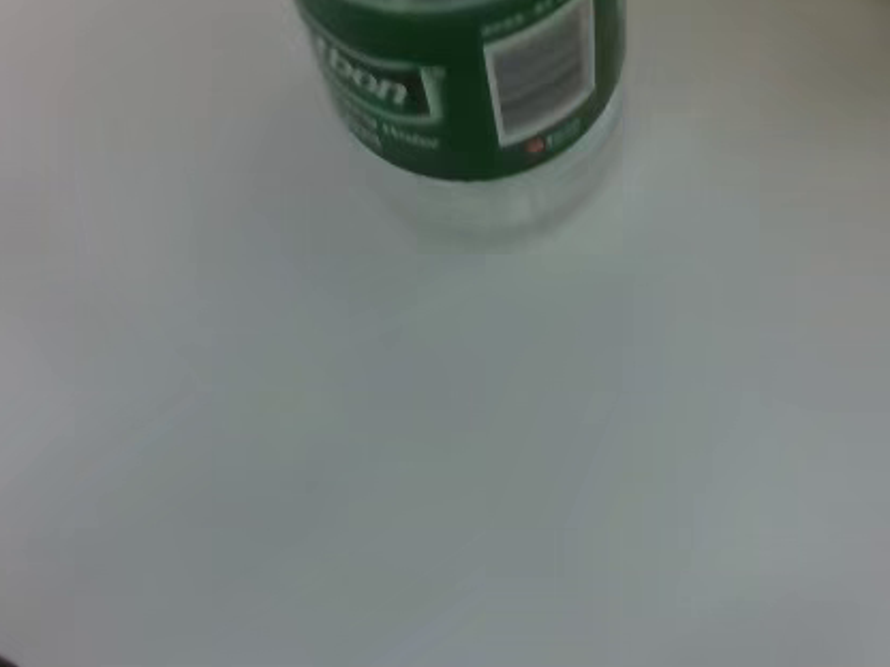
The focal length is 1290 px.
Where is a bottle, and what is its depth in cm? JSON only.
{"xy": [478, 88], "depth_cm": 21.7}
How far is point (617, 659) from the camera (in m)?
0.25
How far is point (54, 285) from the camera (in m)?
0.28
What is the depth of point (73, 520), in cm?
26.1
